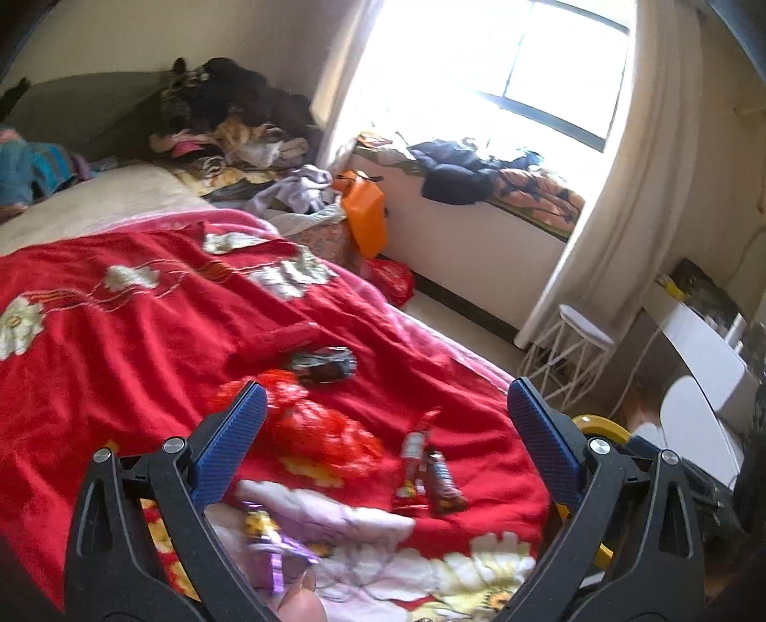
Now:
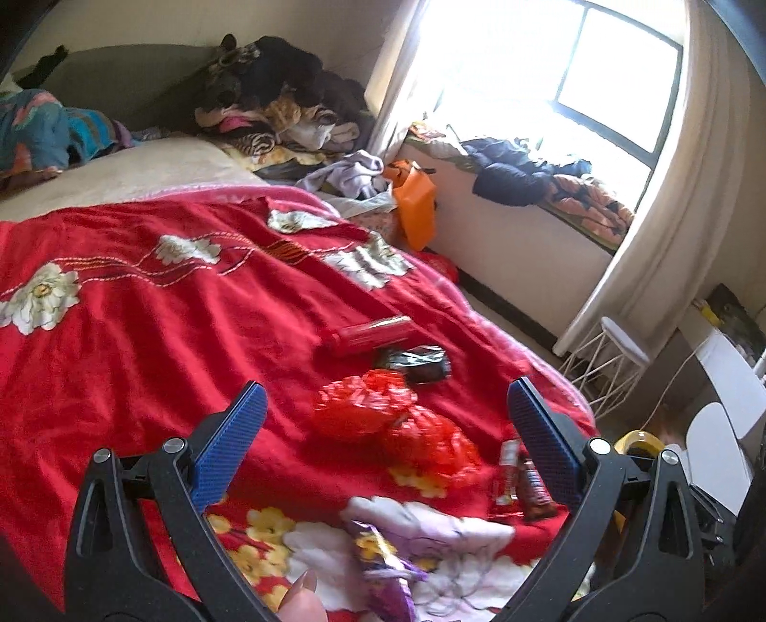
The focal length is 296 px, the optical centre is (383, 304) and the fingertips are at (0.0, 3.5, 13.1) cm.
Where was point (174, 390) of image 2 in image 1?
[114, 394]
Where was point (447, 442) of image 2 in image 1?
[339, 435]
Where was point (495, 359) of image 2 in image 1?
[405, 355]
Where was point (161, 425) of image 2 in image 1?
[103, 423]
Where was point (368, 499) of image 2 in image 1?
[257, 483]
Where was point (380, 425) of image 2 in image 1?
[268, 418]
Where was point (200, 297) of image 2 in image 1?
[135, 318]
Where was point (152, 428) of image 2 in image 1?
[97, 426]
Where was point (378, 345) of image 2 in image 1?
[284, 349]
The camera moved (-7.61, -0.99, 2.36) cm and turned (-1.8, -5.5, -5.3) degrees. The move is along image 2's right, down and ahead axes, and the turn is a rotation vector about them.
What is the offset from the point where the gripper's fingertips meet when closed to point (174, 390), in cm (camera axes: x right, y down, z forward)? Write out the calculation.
Match in image 1: (114, 394)
Lens distortion: too large to triangulate
Estimated depth ≈ 17.1 cm
Right of the camera ≈ -15.4 cm
Down from the camera ≈ 6.3 cm
Offset = (right, down, depth) - fingertips = (-15.4, 6.3, 17.1) - (0.0, 3.5, 13.1) = (-15.4, 2.8, 4.0) cm
Would closing now pinch that exact spot? no
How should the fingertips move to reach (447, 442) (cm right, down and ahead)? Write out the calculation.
Match in image 1: (339, 435)
Lens distortion: too large to triangulate
Estimated depth ≈ 21.1 cm
Right of the camera ≈ 5.1 cm
Down from the camera ≈ 10.9 cm
Offset = (right, down, depth) - fingertips = (5.1, 10.9, 21.1) - (0.0, 3.5, 13.1) = (5.1, 7.4, 8.0) cm
Would closing now pinch that exact spot? no
